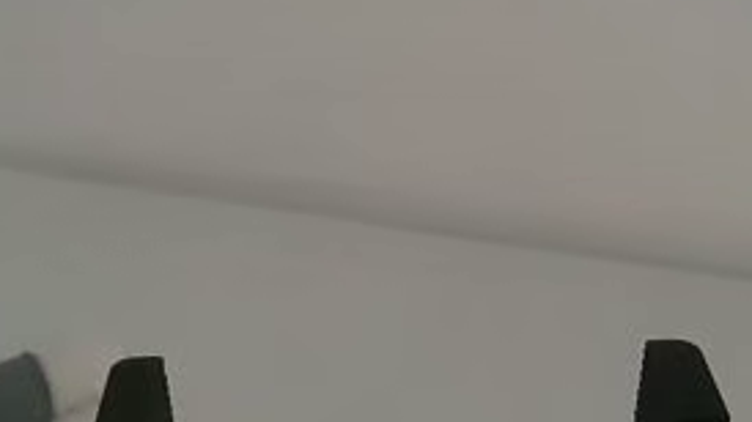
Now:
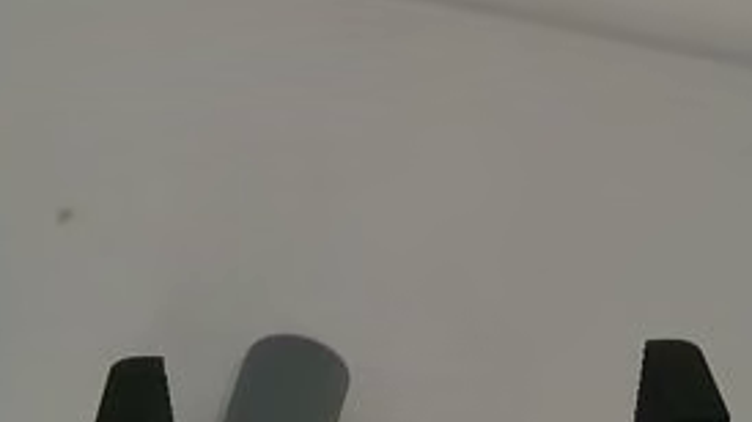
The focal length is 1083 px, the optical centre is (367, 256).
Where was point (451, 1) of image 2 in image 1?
[553, 246]
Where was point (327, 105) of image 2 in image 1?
[449, 340]
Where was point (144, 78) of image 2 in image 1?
[278, 322]
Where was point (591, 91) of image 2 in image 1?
[695, 319]
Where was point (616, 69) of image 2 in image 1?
[716, 298]
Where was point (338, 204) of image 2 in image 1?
out of view
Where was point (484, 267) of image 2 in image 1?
out of view
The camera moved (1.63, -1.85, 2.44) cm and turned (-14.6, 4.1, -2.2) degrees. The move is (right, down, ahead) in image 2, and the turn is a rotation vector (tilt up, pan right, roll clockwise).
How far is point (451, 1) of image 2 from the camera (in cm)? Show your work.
Same point in image 1: (553, 246)
Lens distortion: small
Without the rotation = (553, 246) rotated by (14.6, -4.1, 2.2) degrees = (484, -29)
Shift in x = 484 - 451 = 33 px
Pixels from centre = 484 - 367 = 117 px
Depth = (focal length × move right - pixels from centre × move ahead) / shift = (1083 × 1.63 - 117 × 2.44) / 33 = (1765.29 - 285.48) / 33 = 1479.81 / 33 = 44.8 cm
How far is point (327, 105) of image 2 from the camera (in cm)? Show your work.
Same point in image 1: (449, 340)
Lens distortion: small
Without the rotation = (449, 340) rotated by (14.6, -4.1, 2.2) degrees = (374, 64)
Shift in x = 374 - 327 = 47 px
Pixels from centre = 374 - 367 = 7 px
Depth = (focal length × move right - pixels from centre × move ahead) / shift = (1083 × 1.63 - 7 × 2.44) / 47 = (1765.29 - 17.08) / 47 = 1748.21 / 47 = 37.2 cm
